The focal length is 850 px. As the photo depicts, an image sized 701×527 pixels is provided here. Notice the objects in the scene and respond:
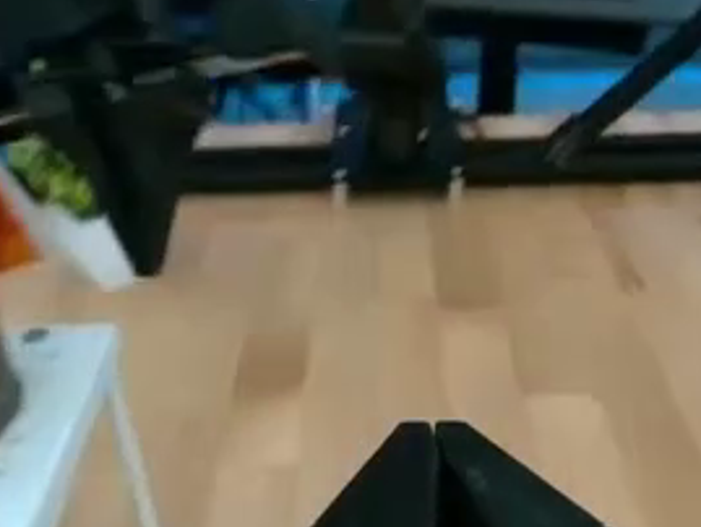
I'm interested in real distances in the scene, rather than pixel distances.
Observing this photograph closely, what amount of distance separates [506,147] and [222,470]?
0.476m

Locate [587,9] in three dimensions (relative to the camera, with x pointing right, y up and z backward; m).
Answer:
(0.311, 0.332, -1.127)

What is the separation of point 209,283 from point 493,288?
226 mm

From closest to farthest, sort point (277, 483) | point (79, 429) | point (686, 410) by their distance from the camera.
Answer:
point (79, 429) → point (277, 483) → point (686, 410)

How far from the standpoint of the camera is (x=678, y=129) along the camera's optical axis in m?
0.884

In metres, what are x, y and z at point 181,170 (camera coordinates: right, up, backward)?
(-0.075, 0.040, -0.375)

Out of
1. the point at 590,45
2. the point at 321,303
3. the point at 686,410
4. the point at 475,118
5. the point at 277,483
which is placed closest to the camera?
the point at 277,483

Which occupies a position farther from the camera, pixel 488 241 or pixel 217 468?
pixel 488 241

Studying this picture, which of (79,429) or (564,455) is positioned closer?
(79,429)

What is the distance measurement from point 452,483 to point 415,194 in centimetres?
72.9

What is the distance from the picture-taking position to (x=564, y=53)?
122.6 centimetres

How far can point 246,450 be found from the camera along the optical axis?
1.675 ft

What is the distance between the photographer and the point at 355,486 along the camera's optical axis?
0.273 feet

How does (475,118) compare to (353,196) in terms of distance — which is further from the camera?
(475,118)

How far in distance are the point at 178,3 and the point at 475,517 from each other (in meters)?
0.312

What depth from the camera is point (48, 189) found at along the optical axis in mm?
612

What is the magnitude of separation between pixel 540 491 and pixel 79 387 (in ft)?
0.868

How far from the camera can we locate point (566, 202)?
2.583 ft

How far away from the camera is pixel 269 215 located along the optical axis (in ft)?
2.561

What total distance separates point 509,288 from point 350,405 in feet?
0.601

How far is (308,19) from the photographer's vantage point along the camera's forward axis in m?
0.355

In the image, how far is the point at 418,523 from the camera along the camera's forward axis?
74 millimetres

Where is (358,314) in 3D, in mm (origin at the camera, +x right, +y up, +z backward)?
(6, -39, -636)
